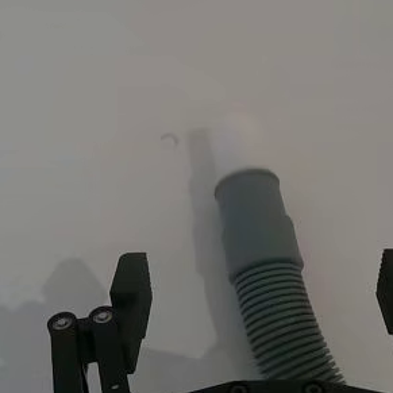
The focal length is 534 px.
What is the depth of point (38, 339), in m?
0.191
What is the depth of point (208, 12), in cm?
28.1
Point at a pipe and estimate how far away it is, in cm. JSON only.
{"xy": [281, 320], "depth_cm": 17.8}
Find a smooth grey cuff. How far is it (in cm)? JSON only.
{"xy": [260, 222], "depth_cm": 19.2}
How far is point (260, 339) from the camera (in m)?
0.178
